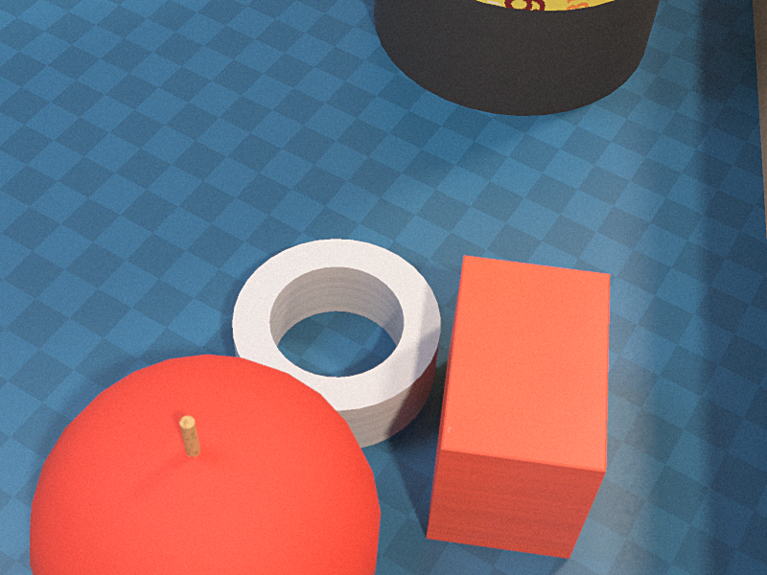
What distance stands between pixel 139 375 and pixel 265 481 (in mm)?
37

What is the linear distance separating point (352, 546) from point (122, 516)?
1.65 inches

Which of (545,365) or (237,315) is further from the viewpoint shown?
(237,315)

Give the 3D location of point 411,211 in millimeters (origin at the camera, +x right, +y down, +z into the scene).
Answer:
(8, -21, 315)

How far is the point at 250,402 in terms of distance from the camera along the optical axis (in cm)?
20.8

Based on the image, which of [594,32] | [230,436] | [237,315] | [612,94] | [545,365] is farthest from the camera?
[612,94]

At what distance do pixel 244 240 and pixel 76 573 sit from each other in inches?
5.04

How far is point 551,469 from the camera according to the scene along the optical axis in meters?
0.22

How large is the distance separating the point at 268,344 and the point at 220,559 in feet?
0.26

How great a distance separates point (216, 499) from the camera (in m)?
0.20

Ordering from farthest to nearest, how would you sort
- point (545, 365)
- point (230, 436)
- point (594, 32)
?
point (594, 32), point (545, 365), point (230, 436)

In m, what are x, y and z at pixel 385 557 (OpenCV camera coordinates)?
(0.001, 0.061, 0.255)

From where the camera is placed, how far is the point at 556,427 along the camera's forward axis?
8.92 inches

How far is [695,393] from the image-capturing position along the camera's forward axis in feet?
0.93

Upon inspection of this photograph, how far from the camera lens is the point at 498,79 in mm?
328

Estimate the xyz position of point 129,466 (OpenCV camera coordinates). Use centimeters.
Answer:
(-4.4, 3.1, 19.8)

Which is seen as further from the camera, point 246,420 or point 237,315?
point 237,315

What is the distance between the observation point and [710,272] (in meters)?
0.31

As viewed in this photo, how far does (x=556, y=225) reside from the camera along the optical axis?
1.031 feet

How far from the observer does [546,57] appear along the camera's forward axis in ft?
1.05

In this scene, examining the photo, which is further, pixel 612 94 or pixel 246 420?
pixel 612 94

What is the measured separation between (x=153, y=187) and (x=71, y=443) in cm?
12.3

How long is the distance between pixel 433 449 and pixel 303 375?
37 mm
